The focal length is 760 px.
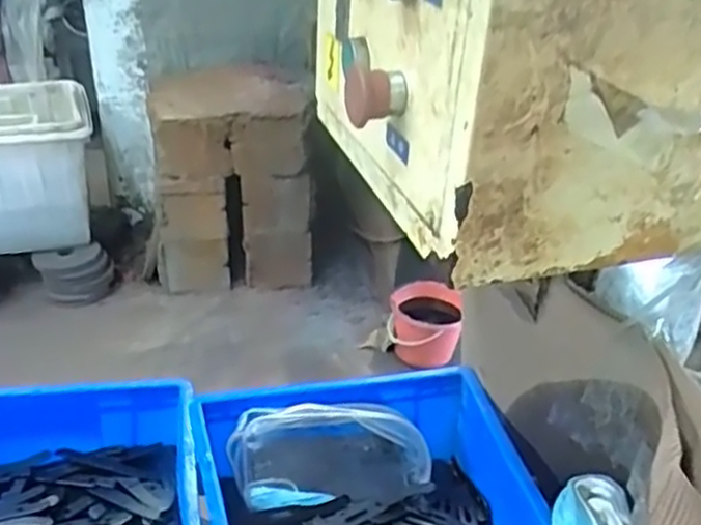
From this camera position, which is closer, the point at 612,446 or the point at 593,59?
the point at 593,59

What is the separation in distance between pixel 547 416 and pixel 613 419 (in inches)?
3.16

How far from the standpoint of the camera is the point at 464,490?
824mm

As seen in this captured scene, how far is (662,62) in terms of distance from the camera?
1.421 ft

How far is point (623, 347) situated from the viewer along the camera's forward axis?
23.25 inches

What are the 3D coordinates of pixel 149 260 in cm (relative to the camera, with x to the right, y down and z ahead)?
(-63.5, -0.6, 239.4)

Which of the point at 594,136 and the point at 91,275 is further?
the point at 91,275

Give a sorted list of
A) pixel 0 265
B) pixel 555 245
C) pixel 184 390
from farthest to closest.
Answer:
pixel 0 265, pixel 184 390, pixel 555 245

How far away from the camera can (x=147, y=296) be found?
2408 millimetres

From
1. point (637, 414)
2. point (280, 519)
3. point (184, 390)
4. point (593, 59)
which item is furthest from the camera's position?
point (184, 390)

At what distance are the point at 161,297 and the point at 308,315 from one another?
475mm

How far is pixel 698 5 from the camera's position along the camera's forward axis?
0.422 metres

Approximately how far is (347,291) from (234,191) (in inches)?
18.24

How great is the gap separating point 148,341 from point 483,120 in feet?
6.280

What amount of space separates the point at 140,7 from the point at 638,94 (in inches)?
89.63

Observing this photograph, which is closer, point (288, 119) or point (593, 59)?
point (593, 59)

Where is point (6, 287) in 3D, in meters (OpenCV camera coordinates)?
(-1.023, 0.073, 2.223)

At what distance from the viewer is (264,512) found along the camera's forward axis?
750 mm

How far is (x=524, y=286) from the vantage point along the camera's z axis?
65.8 cm

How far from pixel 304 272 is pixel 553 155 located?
202.2 centimetres

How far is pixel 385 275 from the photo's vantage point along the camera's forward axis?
7.710 ft

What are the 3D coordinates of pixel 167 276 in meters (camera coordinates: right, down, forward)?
(-0.578, 0.047, 2.388)

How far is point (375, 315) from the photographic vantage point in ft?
7.706
